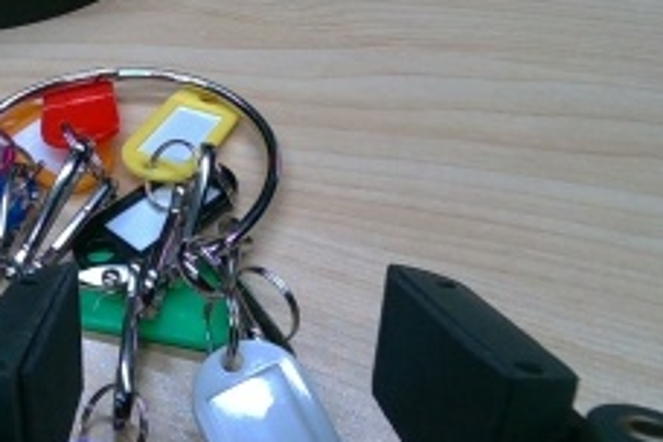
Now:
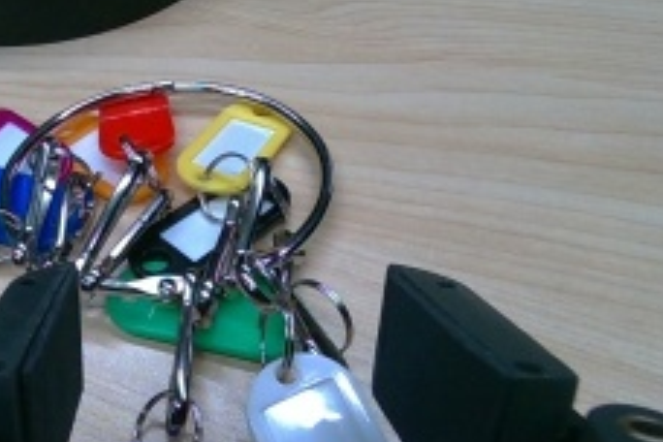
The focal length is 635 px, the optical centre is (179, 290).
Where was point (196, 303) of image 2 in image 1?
[140, 294]
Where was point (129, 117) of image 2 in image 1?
[72, 106]
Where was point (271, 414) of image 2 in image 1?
[217, 403]
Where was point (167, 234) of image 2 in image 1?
[112, 223]
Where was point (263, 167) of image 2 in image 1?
[207, 153]
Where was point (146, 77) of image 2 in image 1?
[90, 64]
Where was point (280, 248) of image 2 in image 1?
[226, 235]
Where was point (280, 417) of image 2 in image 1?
[226, 406]
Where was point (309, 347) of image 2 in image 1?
[254, 334]
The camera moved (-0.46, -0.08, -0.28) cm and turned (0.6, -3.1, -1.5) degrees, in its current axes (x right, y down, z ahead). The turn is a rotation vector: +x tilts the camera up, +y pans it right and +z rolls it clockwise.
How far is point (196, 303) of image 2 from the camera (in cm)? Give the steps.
In image 1: (140, 294)
Lens distortion: small
Corrected for the turn = (140, 294) rotated by (-0.6, 3.1, 1.5) degrees = (174, 300)
Disparity in x = 174 - 196 = -22 px
Pixels from centre = 174 - 179 = -5 px
Depth = (focal length * move right - pixels from centre * move ahead) / disparity = (635 * (-0.46) - (-5) * (-0.28)) / (-22) = (-292.1 - 1.4) / (-22) = -293.5 / (-22) = 13.3 cm
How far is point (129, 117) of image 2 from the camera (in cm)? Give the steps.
In image 1: (72, 106)
Lens distortion: small
Corrected for the turn = (72, 106) rotated by (-0.6, 3.1, 1.5) degrees = (112, 112)
Disparity in x = 112 - 129 = -17 px
Pixels from centre = 112 - 179 = -67 px
Depth = (focal length * move right - pixels from centre * move ahead) / disparity = (635 * (-0.46) - (-67) * (-0.28)) / (-17) = (-292.1 - 18.76) / (-17) = -310.86 / (-17) = 18.3 cm
